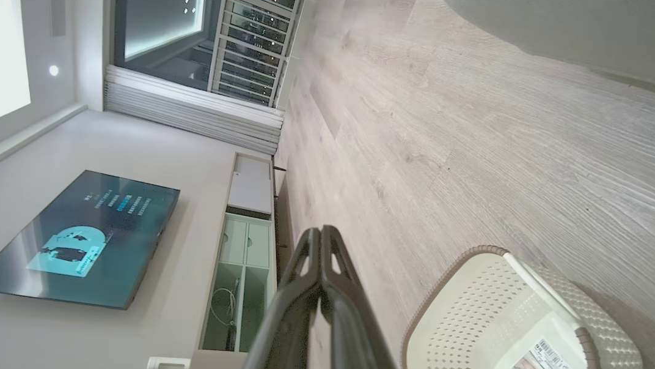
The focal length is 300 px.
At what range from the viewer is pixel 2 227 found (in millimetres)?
1735

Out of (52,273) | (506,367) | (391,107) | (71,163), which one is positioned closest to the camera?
(506,367)

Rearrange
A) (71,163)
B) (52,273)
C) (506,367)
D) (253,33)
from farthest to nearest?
(253,33)
(71,163)
(52,273)
(506,367)

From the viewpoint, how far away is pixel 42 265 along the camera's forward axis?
1532 mm

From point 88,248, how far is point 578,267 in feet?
7.243

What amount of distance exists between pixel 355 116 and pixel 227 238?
1.059 m

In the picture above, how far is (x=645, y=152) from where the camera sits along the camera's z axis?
406 millimetres

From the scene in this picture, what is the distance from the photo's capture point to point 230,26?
3833mm

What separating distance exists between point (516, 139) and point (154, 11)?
463.7cm

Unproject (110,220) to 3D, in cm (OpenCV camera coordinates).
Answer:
(-144.4, 24.2, 197.1)

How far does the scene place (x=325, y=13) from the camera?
2.845 metres

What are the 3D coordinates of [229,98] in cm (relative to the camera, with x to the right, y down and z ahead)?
(-127.3, -111.5, 393.3)

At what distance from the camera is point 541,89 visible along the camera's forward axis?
1.896ft

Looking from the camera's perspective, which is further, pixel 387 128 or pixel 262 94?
pixel 262 94

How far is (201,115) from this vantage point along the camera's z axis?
3792mm

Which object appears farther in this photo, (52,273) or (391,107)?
(52,273)

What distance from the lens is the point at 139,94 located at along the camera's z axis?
3.590 m

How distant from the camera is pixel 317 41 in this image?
2917 millimetres

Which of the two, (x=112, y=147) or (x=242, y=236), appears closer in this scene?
(x=242, y=236)

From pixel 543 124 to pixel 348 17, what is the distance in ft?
5.889

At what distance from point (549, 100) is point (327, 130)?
146.4cm

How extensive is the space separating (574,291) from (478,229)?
257mm

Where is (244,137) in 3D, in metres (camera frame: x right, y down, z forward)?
(-1.077, -0.607, 3.950)
